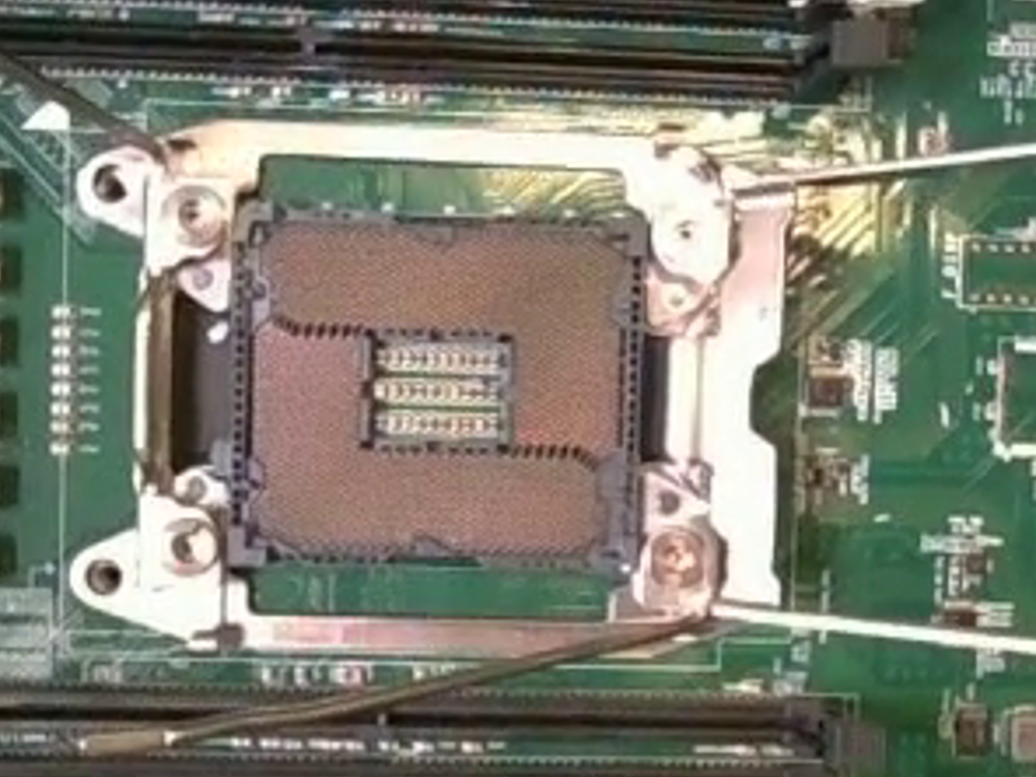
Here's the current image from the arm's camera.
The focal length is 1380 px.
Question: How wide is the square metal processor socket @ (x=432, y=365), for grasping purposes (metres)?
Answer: Looks like 0.058m.

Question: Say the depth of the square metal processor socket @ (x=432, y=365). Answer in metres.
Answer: Its depth is about 0.201m.

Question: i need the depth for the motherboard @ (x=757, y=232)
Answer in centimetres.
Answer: It's about 19.3cm away.

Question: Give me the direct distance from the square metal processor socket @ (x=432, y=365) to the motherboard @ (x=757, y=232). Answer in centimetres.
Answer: About 5.0cm, straight-line.

